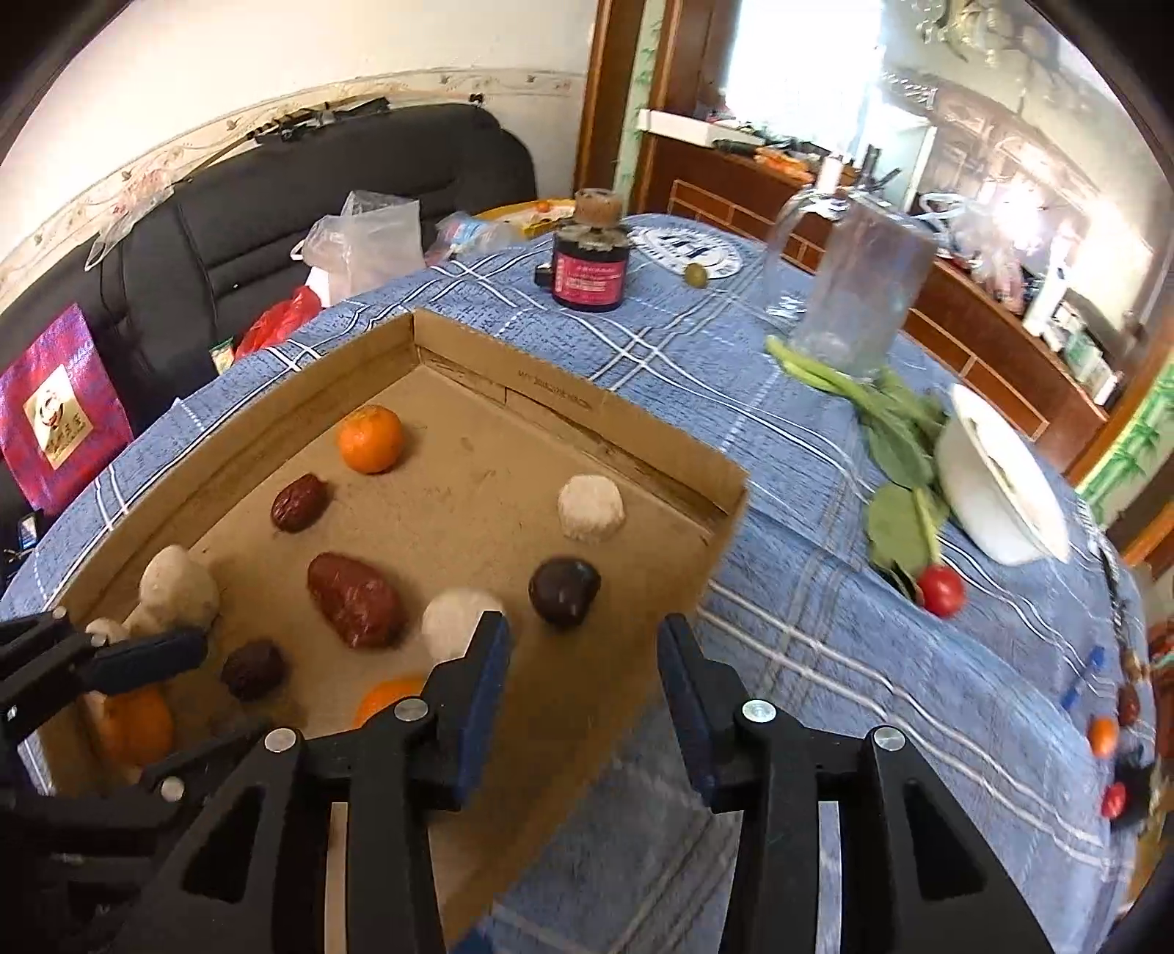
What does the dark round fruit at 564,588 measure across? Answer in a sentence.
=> The real-world width of the dark round fruit at 564,588 is close to 0.023 m.
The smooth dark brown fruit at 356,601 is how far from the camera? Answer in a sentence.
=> The smooth dark brown fruit at 356,601 has a depth from the camera of 0.136 m.
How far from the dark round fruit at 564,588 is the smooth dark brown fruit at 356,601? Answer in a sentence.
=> Taking depth into account, the smooth dark brown fruit at 356,601 and the dark round fruit at 564,588 are 0.072 m apart.
